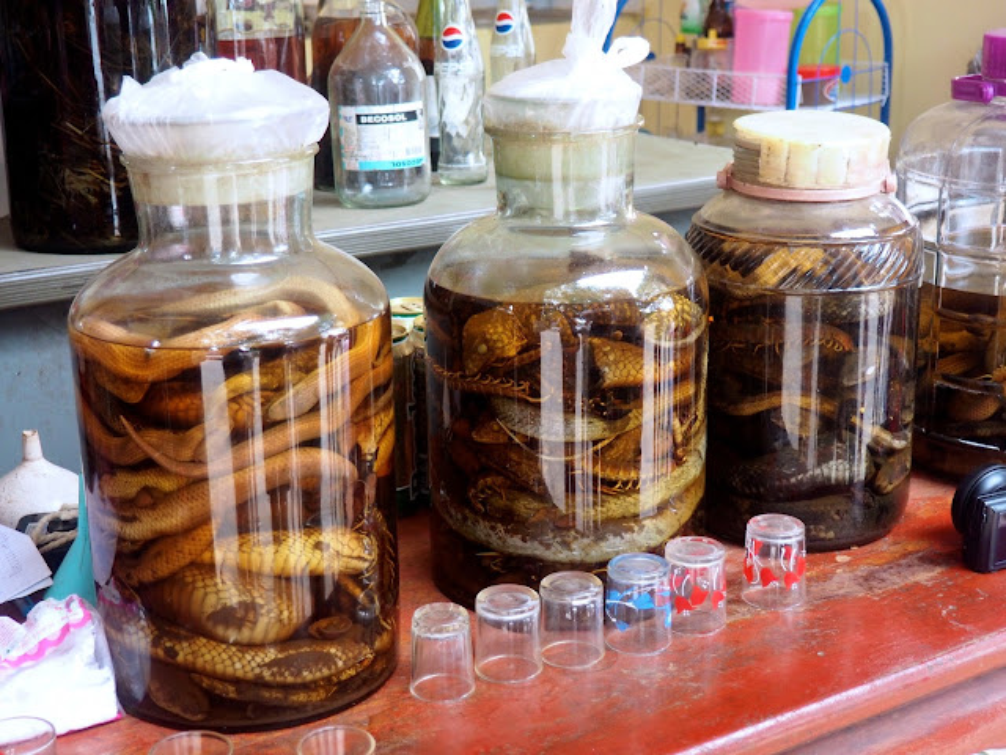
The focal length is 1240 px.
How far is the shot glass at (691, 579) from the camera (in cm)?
83.0
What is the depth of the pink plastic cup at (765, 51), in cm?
294.5
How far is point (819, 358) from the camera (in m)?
0.90
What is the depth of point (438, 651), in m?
0.76
